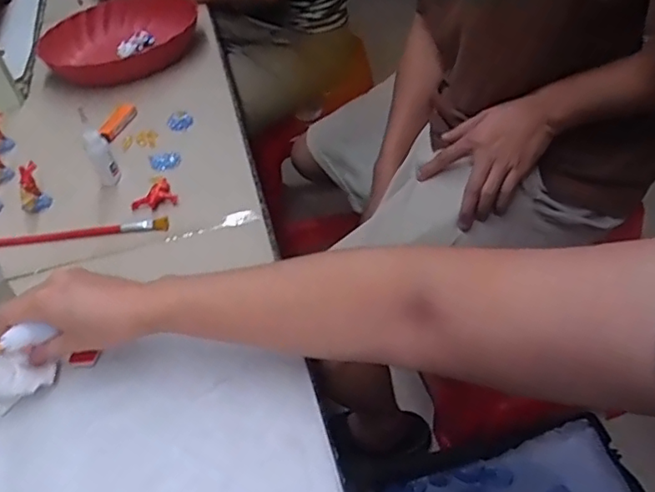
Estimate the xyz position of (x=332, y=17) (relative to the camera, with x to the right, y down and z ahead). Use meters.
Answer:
(0.009, -0.449, 1.133)

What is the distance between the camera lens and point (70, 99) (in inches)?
31.76

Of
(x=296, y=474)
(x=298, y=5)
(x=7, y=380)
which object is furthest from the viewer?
(x=298, y=5)

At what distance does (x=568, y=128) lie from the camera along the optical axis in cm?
65.5

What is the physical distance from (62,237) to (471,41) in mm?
499

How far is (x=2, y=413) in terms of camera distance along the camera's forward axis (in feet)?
1.44

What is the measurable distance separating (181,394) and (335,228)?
2.926 feet

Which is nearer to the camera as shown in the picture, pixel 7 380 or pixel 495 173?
pixel 7 380

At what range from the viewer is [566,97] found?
24.67 inches

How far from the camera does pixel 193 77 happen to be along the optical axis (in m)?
0.80

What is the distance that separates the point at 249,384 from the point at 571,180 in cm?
49.2

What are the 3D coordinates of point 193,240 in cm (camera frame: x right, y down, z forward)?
(-13.1, -0.5, 55.9)

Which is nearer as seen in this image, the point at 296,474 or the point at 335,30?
the point at 296,474

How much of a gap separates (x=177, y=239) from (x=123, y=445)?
21.3 centimetres

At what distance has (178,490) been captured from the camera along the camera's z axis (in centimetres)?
37.8

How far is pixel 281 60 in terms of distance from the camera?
112.4 centimetres

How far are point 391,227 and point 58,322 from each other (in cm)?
46.4

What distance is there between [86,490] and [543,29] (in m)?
0.56

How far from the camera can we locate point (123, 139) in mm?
707

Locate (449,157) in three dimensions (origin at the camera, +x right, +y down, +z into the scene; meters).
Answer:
(0.150, -0.110, 0.719)

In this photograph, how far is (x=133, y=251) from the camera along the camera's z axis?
0.56 m

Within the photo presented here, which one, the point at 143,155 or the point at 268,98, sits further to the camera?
the point at 268,98

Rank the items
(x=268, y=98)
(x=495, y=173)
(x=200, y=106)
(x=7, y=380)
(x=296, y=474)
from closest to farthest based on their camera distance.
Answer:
(x=296, y=474), (x=7, y=380), (x=495, y=173), (x=200, y=106), (x=268, y=98)
